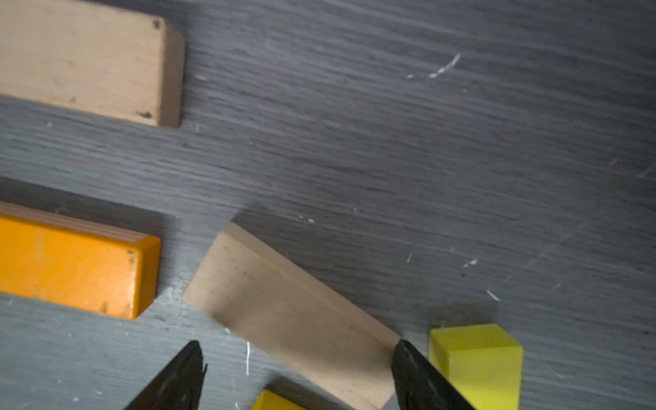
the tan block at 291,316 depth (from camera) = 9.2 cm
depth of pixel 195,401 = 8.3 cm
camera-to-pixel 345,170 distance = 9.8 cm
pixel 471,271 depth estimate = 10.9 cm
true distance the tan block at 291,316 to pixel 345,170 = 5.6 cm
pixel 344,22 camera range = 8.9 cm
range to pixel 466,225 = 10.5 cm
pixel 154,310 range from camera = 10.1 cm
